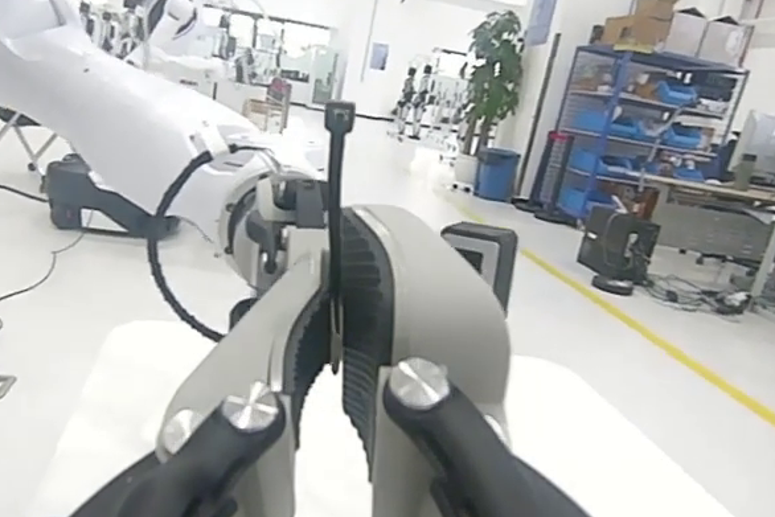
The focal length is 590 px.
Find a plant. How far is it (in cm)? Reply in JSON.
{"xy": [496, 54], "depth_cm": 548.8}
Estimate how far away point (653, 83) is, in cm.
440.1
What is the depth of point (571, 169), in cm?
486.7
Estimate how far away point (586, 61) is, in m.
4.662
